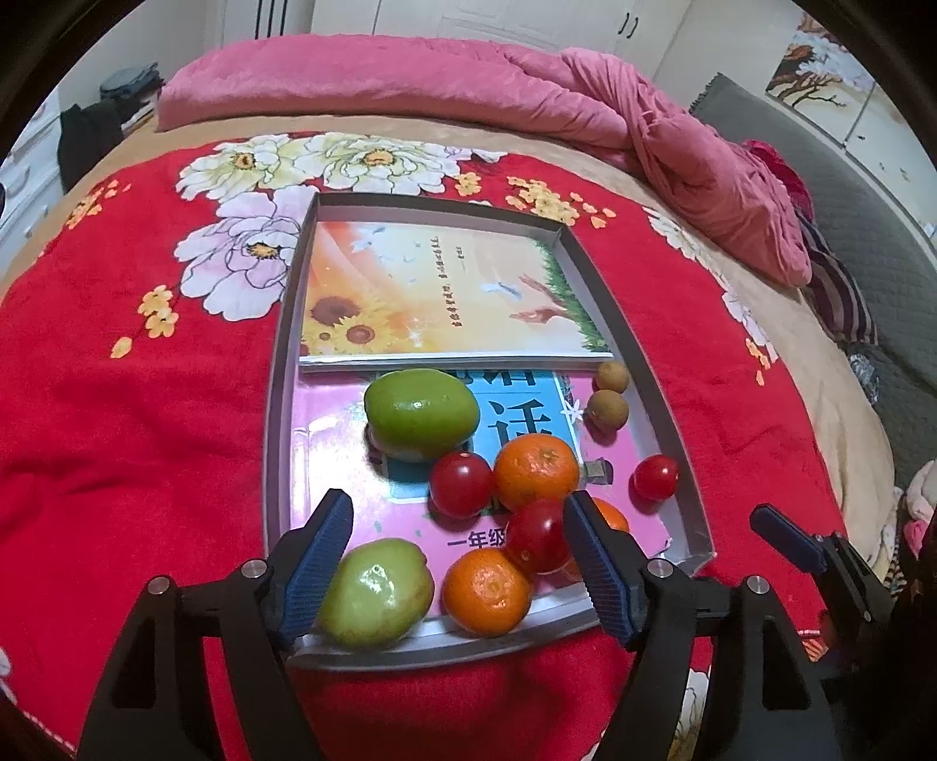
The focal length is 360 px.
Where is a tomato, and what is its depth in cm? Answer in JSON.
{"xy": [460, 479], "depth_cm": 15.7}
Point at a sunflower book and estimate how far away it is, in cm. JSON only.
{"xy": [395, 294], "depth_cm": 22.4}
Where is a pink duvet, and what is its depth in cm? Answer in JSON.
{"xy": [717, 199], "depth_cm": 44.1}
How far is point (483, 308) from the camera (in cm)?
23.8
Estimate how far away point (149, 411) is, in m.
0.146
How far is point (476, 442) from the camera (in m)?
0.196
